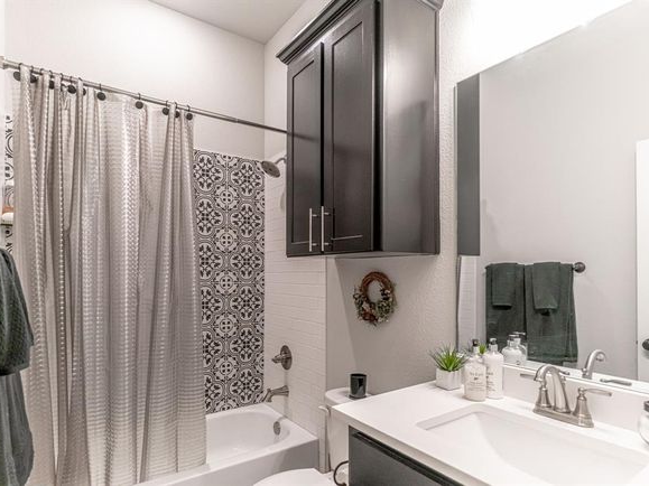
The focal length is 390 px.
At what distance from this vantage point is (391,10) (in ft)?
4.32

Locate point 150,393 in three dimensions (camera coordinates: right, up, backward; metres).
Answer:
(-0.76, -0.66, -1.73)

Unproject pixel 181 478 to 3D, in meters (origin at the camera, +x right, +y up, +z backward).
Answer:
(-0.62, -1.01, -1.69)

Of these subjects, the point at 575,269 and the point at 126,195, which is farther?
the point at 126,195

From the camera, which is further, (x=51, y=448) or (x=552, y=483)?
(x=51, y=448)

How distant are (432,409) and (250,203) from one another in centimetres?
191

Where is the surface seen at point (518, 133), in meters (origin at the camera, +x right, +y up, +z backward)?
(0.62, 0.35, -1.24)

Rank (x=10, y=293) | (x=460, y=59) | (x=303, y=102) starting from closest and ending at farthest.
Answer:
(x=10, y=293), (x=460, y=59), (x=303, y=102)

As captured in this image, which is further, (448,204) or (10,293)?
(448,204)

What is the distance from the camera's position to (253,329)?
2.65 m

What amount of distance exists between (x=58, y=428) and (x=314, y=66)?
1.75m

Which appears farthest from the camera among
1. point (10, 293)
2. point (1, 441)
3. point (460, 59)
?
point (460, 59)

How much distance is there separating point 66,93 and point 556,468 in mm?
2142

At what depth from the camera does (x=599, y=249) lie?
103cm

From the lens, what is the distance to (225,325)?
2.52 meters

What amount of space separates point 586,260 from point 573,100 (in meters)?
0.45

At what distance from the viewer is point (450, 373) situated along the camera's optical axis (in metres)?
1.26

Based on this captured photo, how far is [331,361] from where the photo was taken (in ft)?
6.71

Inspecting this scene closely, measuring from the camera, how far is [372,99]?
4.23 feet

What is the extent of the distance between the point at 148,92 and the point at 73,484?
199 cm

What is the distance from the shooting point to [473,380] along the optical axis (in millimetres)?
1164

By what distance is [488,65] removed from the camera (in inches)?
51.9

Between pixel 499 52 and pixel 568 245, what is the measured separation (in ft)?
2.24
